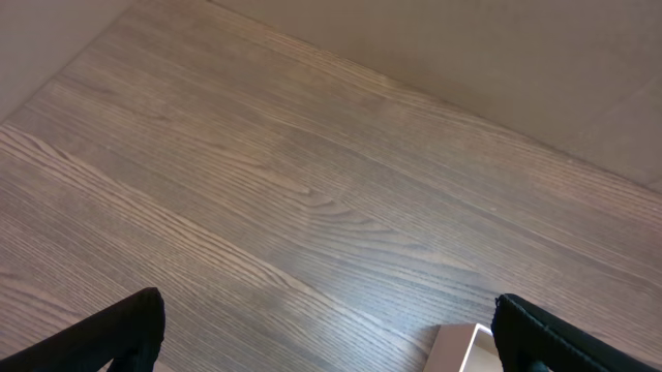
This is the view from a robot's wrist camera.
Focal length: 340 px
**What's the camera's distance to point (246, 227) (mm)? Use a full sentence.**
Point (246, 227) is at a depth of 472 millimeters.

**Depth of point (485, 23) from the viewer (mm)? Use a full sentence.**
The z-distance from the camera to point (485, 23) is 429 millimeters.

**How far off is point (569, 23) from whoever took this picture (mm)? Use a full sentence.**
Point (569, 23) sits 384 millimeters from the camera.

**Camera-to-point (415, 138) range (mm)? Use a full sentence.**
The camera is separated from point (415, 138) by 545 millimeters.

